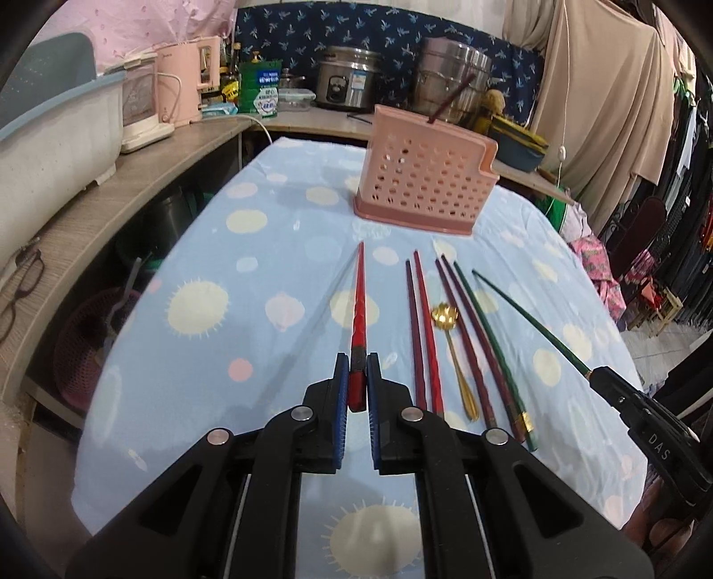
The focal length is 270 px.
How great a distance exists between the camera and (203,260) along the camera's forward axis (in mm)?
257

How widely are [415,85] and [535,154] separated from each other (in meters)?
0.476

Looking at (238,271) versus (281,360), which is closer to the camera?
(281,360)

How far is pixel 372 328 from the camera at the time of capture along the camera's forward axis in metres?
0.239

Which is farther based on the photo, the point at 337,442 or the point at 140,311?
the point at 140,311

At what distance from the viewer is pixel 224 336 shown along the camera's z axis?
0.671 ft

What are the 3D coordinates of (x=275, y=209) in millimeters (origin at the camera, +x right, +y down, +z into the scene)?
(-106, -104, 337)

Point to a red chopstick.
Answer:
(357, 307)

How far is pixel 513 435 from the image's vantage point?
18.3 centimetres

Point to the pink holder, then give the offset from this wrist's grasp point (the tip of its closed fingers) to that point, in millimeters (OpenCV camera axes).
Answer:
[424, 177], offset (83, -172, 183)

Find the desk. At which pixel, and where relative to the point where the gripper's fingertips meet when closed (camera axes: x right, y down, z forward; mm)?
(200, 267), offset (-161, -57, 120)

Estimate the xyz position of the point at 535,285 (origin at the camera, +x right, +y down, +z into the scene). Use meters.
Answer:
(0.255, -0.005, 0.333)

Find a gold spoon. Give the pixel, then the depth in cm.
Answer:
[452, 348], 24.0 cm

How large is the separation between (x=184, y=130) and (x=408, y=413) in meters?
0.706

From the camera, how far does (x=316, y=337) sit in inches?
8.73

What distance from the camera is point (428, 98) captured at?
2.421 feet

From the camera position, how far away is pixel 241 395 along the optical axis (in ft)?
0.574

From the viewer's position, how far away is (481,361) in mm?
233

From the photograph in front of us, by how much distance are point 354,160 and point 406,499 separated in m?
0.543

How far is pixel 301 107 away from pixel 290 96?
5.5 centimetres

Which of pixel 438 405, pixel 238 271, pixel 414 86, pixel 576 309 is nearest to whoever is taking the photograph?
pixel 438 405
